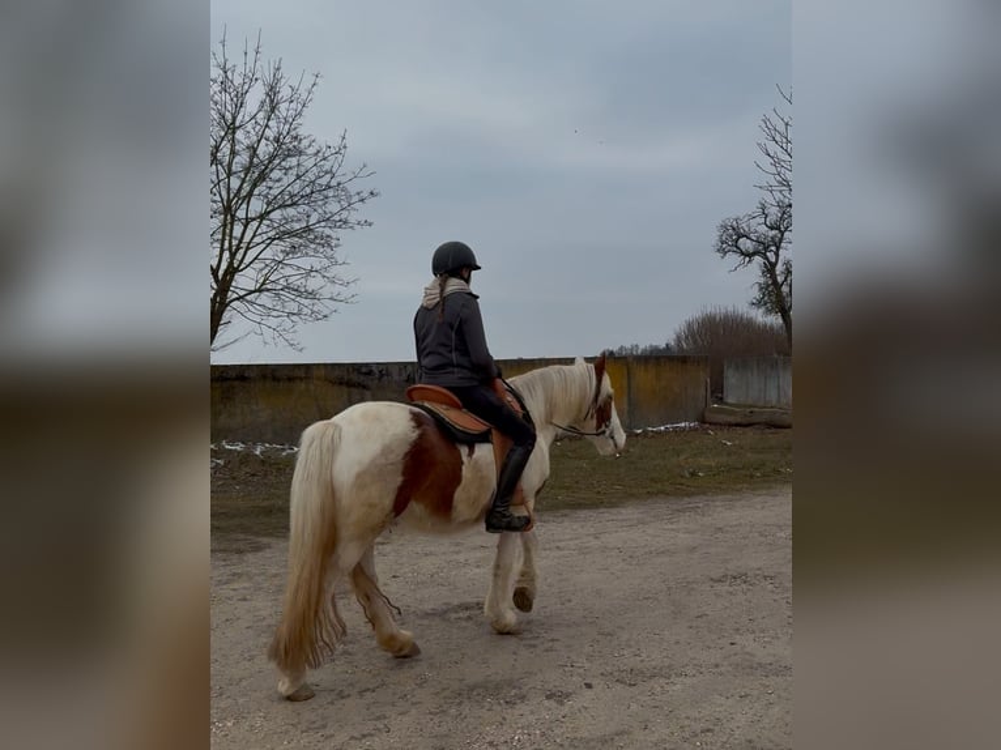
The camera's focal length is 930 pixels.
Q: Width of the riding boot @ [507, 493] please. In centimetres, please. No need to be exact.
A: 22cm
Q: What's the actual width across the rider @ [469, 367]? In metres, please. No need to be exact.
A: 0.38m
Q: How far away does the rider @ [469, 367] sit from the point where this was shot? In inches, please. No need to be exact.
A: 181in
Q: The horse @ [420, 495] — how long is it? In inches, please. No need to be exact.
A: 78in
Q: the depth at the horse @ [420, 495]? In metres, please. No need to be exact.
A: 4.32m
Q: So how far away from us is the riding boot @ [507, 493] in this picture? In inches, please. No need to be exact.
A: 183in
